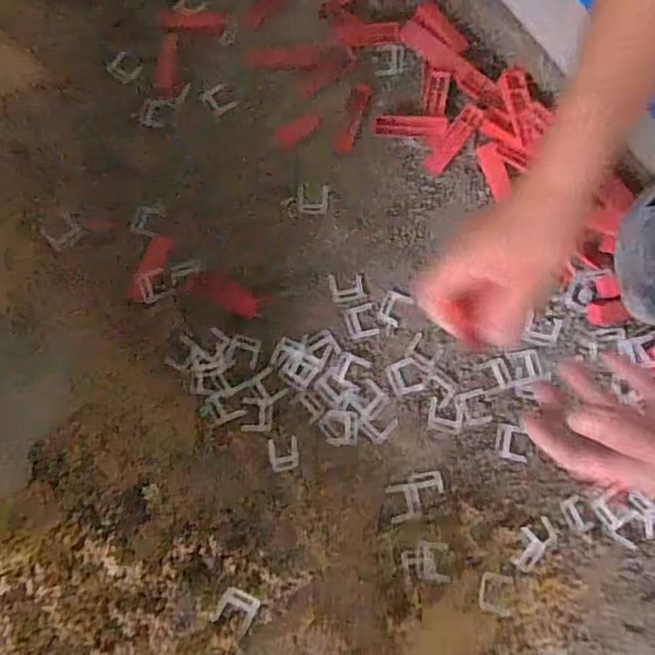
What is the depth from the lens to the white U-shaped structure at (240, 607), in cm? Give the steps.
Opposite edges: (257, 597), (239, 635)
Physical span across the view ≈ 3.3 cm
Span in the image = √((257 − 239)² + (635 − 597)²) = 42 px
Focal length ≈ 540 px
Distance from the camera = focal length × physical span ÷ span in the image = 540 × 3.3 ÷ 42 = 42.4 cm
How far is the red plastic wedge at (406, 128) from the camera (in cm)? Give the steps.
Opposite edges: (373, 125), (447, 127)
Physical span across the view ≈ 7.8 cm
Span in the image = √((447 − 373)² + (127 − 125)²) = 74 px
Distance from the camera = focal length × physical span ÷ span in the image = 540 × 7.8 ÷ 74 = 56.9 cm
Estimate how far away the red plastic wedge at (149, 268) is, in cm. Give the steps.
Opposite edges: (166, 236), (136, 301)
Physical span across the view ≈ 7.4 cm
Span in the image = √((166 − 136)² + (301 − 236)²) = 72 px
Distance from the camera = focal length × physical span ÷ span in the image = 540 × 7.4 ÷ 72 = 55.5 cm
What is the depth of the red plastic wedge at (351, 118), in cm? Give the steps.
Opposite edges: (364, 84), (343, 154)
Physical span across the view ≈ 7.9 cm
Span in the image = √((364 − 343)² + (154 − 84)²) = 73 px
Distance from the camera = focal length × physical span ÷ span in the image = 540 × 7.9 ÷ 73 = 58.4 cm
